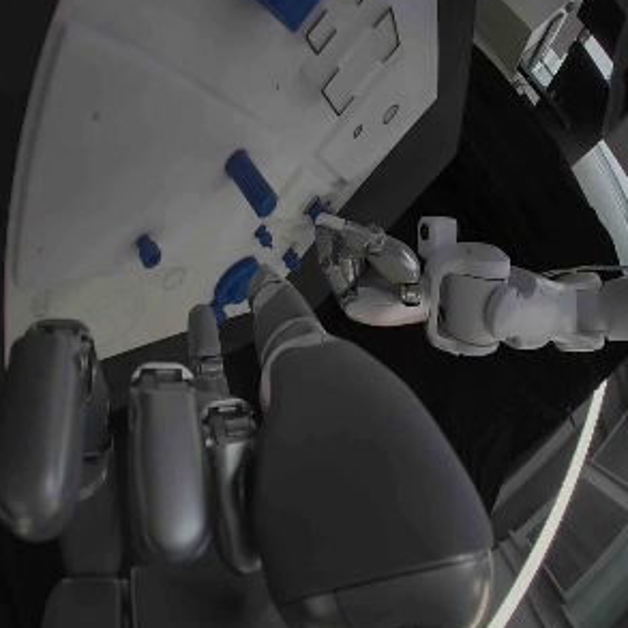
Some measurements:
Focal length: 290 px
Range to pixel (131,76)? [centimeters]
The camera is 9.0 cm from pixel (131,76).
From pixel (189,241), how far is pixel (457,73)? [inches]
approx 15.7 in
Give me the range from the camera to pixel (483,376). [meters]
The depth is 1.175 m.
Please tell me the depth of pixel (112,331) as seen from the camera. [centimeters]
It's roughly 21.3 cm from the lens.
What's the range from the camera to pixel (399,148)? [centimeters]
About 40.9 cm.
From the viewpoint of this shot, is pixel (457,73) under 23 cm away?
no
